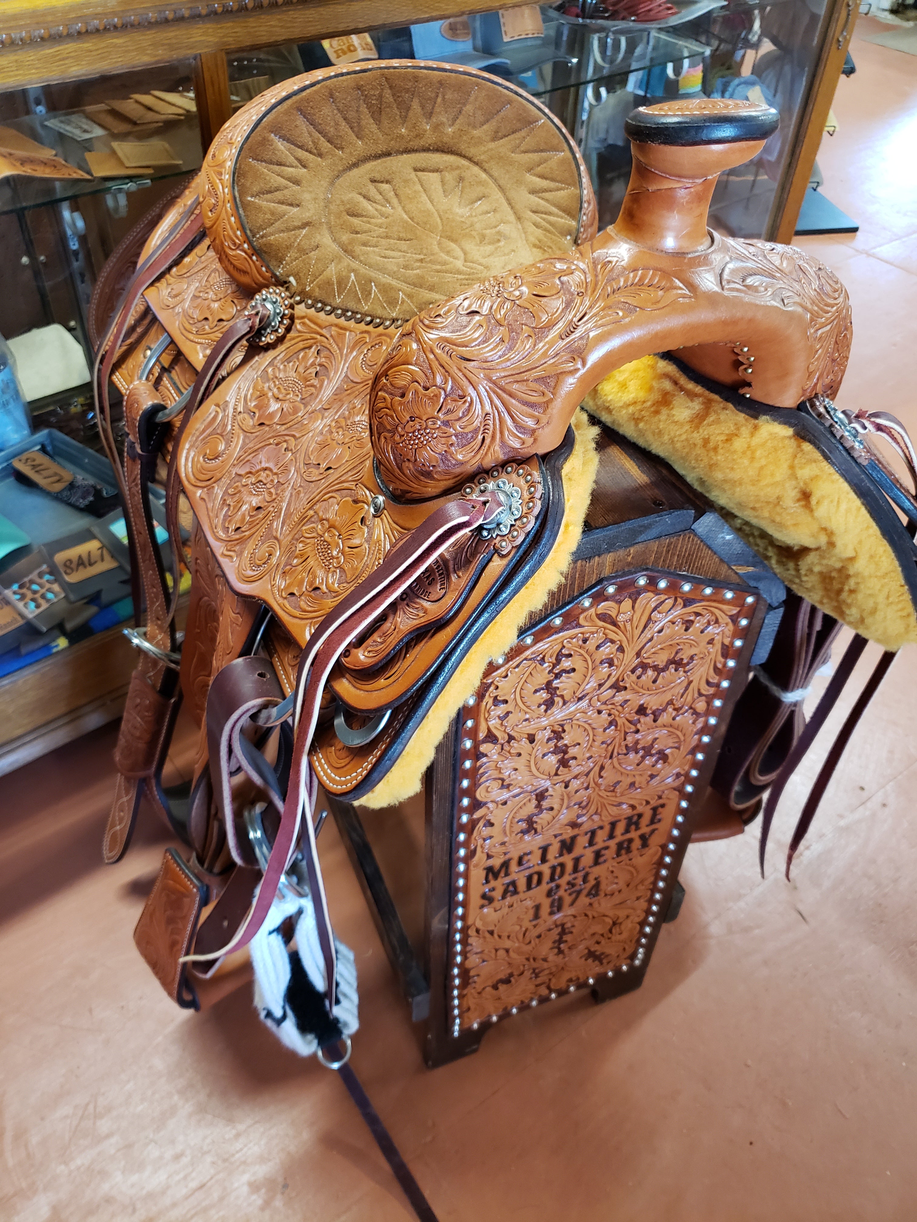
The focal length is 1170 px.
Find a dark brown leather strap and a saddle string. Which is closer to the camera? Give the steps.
Dark brown leather strap: pixel (158, 636), depth ≈ 129.6 cm
Saddle string: pixel (312, 694), depth ≈ 87.4 cm
Compare the depths: 87.4 < 129.6
Answer: saddle string
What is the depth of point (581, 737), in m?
1.04
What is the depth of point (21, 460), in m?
1.61
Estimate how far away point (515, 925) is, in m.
1.19
